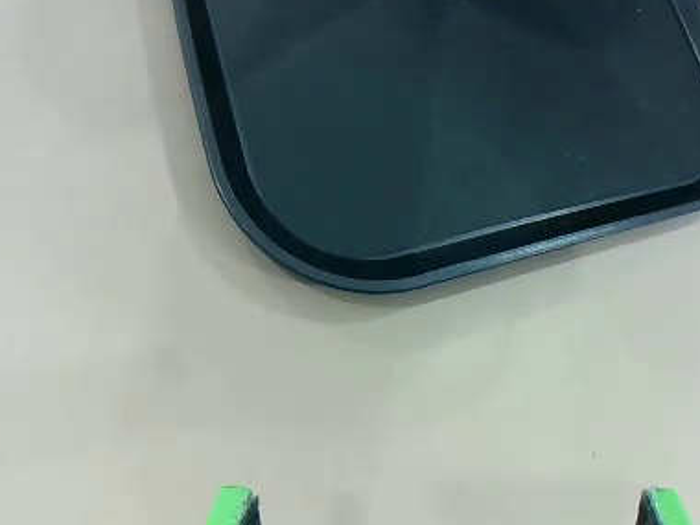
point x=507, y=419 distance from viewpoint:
24.5 cm
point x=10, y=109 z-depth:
23.1 cm
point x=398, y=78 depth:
26.2 cm
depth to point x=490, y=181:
26.0 cm
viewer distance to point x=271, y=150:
24.4 cm
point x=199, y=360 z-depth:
22.8 cm
